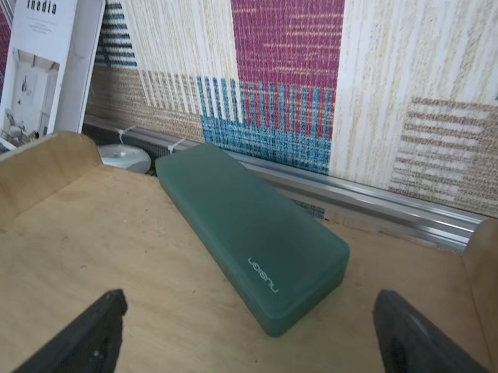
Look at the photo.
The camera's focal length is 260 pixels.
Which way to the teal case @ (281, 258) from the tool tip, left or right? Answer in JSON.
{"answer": "right"}
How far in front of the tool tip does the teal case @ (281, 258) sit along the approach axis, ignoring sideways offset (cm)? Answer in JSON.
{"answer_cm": 6.3}
